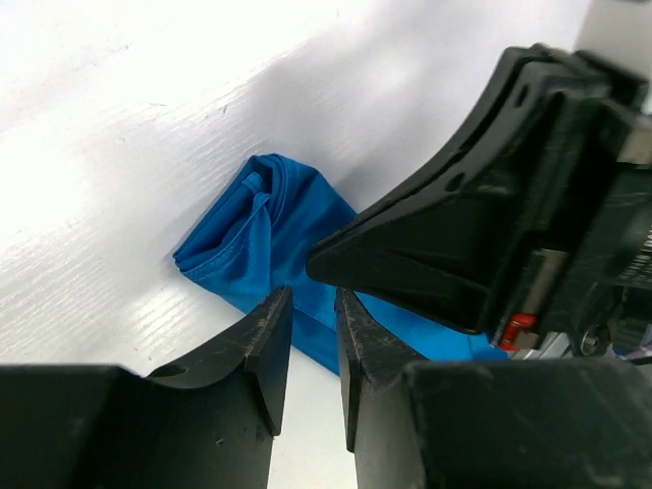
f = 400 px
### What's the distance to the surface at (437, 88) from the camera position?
0.264m

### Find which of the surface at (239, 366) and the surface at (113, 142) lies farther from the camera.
The surface at (113, 142)

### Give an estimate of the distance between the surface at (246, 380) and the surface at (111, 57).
0.172m

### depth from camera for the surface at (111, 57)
0.173m

